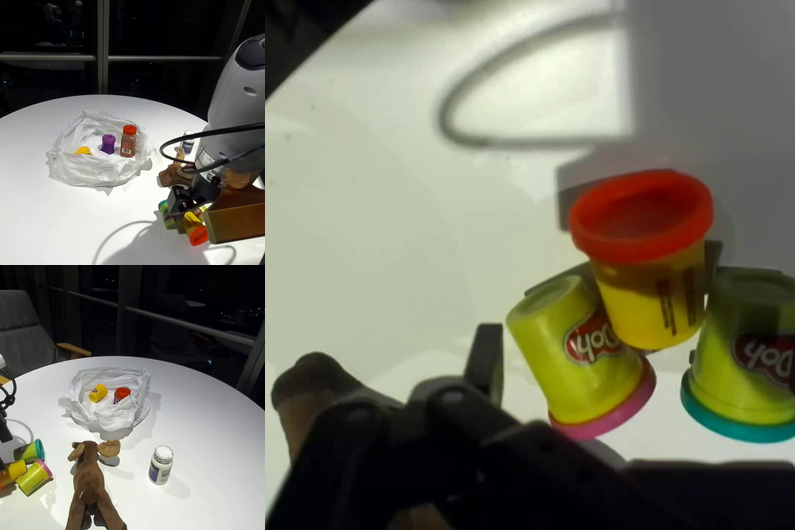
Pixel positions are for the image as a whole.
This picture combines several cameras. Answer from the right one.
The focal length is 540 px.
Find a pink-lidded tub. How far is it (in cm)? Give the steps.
Location: (564, 367)
Edge pixels: (531, 288), (620, 422)
Size in pixels = √((620 - 531)² + (422 - 288)²) = 161 px
Physical size ≈ 6.9 cm
Depth = focal length × physical size / size in pixels = 540 × 6.9 / 161 = 23.1 cm
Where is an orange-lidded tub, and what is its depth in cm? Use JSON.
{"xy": [651, 294], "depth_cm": 19.1}
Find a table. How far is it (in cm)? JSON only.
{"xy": [368, 242], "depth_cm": 24.9}
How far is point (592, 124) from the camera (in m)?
0.207
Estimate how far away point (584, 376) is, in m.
0.217
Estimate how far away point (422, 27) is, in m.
0.198
